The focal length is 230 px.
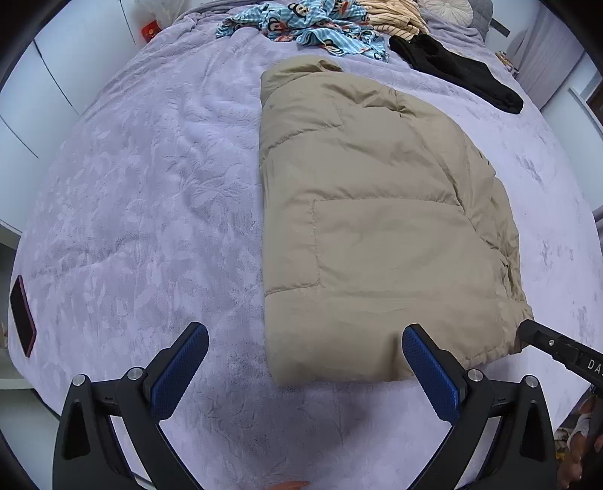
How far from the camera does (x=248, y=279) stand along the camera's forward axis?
0.744 ft

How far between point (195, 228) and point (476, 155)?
321 mm

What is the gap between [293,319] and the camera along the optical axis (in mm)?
143

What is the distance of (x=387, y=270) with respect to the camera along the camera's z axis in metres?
0.137

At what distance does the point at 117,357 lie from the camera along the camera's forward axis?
183 millimetres

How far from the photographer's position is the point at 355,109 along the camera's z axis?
17.5 cm

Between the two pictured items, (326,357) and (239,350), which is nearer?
(326,357)

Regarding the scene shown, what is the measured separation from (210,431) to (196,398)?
36mm

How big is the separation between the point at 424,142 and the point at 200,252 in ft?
0.822

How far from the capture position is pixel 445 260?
138 mm

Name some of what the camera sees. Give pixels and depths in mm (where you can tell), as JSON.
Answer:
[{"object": "dark phone", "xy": [22, 316]}, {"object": "lilac bed cover", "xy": [132, 207], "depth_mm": 252}, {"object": "beige padded jacket", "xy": [377, 225], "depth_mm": 146}, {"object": "striped yellow garment", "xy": [396, 14]}, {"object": "blue monkey-print garment", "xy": [312, 22]}, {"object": "black garment", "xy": [456, 68]}]

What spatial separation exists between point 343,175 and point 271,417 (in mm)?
214

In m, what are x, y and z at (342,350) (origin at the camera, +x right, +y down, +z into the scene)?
(0.024, 0.056, 0.128)

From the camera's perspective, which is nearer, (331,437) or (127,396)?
(127,396)

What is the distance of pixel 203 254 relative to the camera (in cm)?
23.6

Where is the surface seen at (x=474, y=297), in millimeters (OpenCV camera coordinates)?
(122, 29, 129)

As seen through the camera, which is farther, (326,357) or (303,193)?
(303,193)

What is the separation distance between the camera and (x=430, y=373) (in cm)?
7.4
